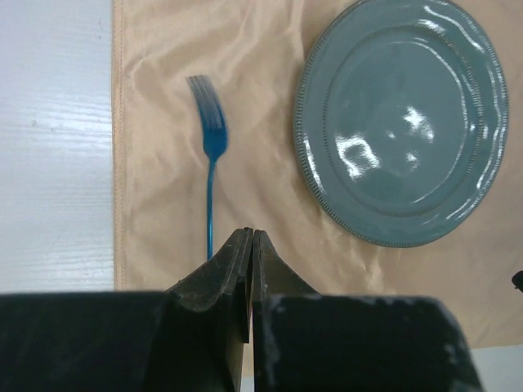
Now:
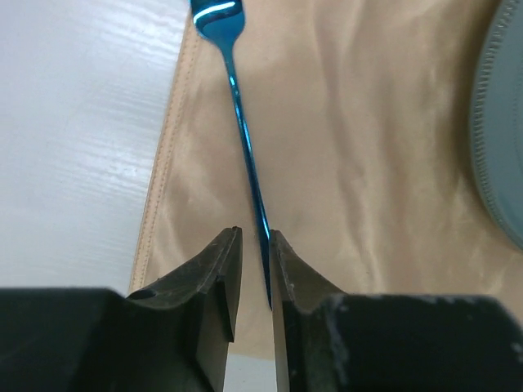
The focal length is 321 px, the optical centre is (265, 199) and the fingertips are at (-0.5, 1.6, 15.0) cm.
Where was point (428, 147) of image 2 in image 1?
[292, 197]
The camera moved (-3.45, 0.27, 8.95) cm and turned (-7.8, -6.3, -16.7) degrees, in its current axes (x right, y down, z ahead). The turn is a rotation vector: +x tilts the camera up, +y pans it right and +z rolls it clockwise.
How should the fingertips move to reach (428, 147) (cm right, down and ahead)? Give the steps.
In image 1: (292, 197)
Lens distortion: small
With the camera's turn undone = (292, 197) rotated by (7.8, 6.3, 16.7) degrees = (334, 166)
Disparity in x = 334 - 428 = -94 px
Pixels from centre = 334 - 265 = 69 px
Depth = (focal length · move right - pixels from centre · move ahead) / disparity = (321 · (-3.45) - 69 · 8.95) / (-94) = (-1107.45 - 617.55) / (-94) = -1725 / (-94) = 18.4 cm
Right of the camera ≈ 9.5 cm
Down from the camera ≈ -3.0 cm
Offset = (right, down, depth) - fingertips = (9.5, -3.0, 18.4) - (-0.5, 1.6, 15.0) = (10.0, -4.6, 3.4) cm
Between the fingers? no
